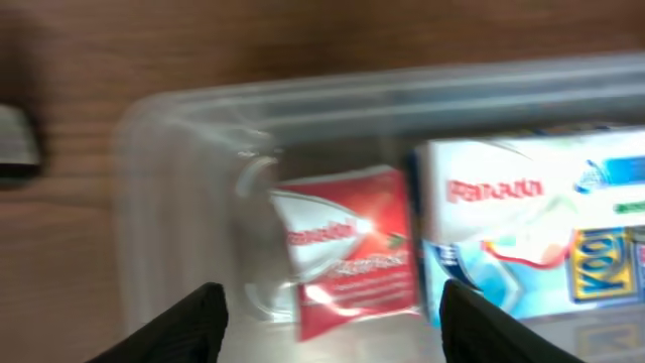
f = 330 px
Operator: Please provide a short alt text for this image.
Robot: Two dark gripper fingers are positioned over colourful packets in a clear plastic container.
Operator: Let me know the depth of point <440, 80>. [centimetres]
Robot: 21.3
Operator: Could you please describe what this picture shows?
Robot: The picture shows a blurry view from above of a clear plastic container holding a red and white packet beside other colourful packaging, with two dark gripper fingers at the lower edge.
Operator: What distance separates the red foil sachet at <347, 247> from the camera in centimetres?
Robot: 16.8
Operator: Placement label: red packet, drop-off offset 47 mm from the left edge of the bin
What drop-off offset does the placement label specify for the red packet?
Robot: The label specifies an offset of 47 mm.
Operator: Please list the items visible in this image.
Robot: Clear plastic container, red and white packet, other colourful packets, dark gripper fingers, brown surface
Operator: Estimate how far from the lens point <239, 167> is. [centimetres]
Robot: 20.5
